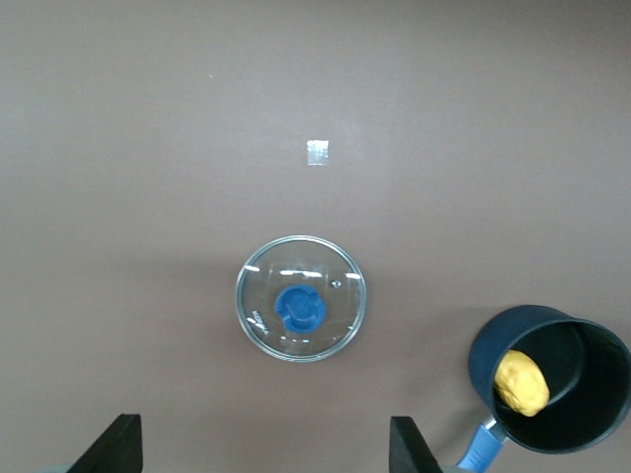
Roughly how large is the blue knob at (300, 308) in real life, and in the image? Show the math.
Physical size: about 6.0 cm
Endpoints: (288, 286), (313, 330)
Apparent size = sqrt((313 - 288)^2 + (330 - 286)^2) = 51 px
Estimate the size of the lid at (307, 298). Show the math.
Physical size: about 16.9 cm
Endpoints: (237, 298), (365, 298)
Apparent size = 365 - 237 = 128 px
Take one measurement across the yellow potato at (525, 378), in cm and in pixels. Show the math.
Physical size: about 6.0 cm
Endpoints: (504, 401), (537, 367)
Apparent size = sqrt((537 - 504)^2 + (401 - 367)^2) = 47 px
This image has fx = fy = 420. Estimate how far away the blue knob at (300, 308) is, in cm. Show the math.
Distance from the camera = focal length * physical size / apparent size = 420 * 6.0 / 51 = 49.4 cm
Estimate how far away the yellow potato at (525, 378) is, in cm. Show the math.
Distance from the camera = focal length * physical size / apparent size = 420 * 6.0 / 47 = 53.6 cm
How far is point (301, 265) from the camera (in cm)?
54.8
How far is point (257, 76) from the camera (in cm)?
50.8
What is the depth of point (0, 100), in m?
0.52
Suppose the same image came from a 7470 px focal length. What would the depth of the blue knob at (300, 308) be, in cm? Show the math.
Distance from the camera = focal length * physical size / apparent size = 7470 * 6.0 / 51 = 878.8 cm
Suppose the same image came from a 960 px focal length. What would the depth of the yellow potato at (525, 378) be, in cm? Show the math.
Distance from the camera = focal length * physical size / apparent size = 960 * 6.0 / 47 = 122.6 cm
